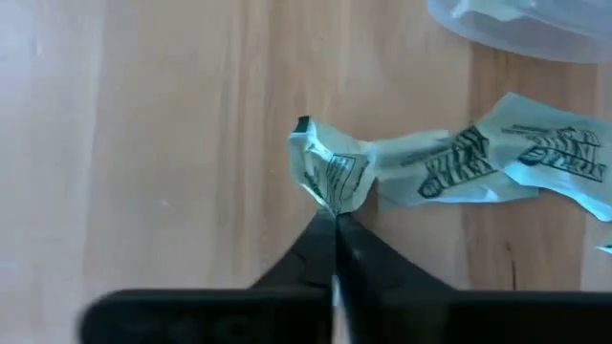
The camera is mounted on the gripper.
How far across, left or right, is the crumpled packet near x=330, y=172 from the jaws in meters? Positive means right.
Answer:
-0.003
